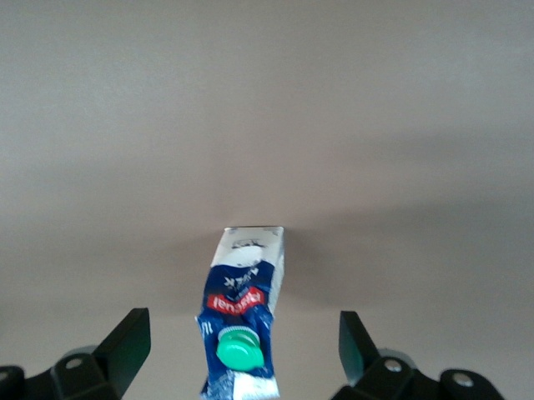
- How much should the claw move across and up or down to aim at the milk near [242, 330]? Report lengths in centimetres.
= left by 0.8 and down by 4.5
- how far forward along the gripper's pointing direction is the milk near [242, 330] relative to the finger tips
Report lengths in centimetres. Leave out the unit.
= 7.2
